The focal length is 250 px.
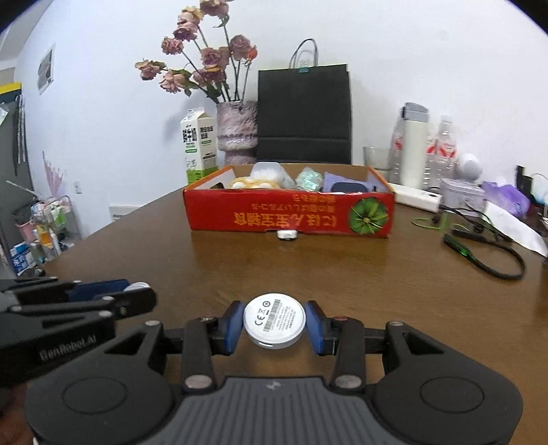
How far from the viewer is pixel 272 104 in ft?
1.993

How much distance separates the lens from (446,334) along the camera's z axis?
0.617 feet

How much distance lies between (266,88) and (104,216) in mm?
1228

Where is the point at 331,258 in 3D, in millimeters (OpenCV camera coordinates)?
(71, 16, 320)

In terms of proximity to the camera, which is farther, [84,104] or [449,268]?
[84,104]

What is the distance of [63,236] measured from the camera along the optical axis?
1.528 m

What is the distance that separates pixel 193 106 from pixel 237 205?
658mm

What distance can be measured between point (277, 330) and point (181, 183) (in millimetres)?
961

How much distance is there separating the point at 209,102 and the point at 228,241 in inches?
25.71

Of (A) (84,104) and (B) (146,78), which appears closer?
(B) (146,78)

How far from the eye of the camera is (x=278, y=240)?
0.373m

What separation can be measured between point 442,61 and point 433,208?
0.465 metres

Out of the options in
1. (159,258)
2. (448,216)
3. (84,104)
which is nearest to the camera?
(159,258)

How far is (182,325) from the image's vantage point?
22.4cm

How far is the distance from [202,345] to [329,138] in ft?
2.049

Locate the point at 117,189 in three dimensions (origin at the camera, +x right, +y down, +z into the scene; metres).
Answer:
(-0.822, -0.299, 1.122)

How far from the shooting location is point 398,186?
0.539 meters

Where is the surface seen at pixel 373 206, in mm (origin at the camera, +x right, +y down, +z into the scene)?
(137, -57, 338)

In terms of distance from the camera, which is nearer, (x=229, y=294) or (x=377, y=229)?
(x=229, y=294)

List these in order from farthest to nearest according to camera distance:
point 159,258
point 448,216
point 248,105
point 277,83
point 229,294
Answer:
point 248,105 → point 277,83 → point 448,216 → point 159,258 → point 229,294

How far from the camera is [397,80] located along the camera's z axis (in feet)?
1.777

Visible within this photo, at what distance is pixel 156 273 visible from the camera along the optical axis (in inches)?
12.08

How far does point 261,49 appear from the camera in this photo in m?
0.620
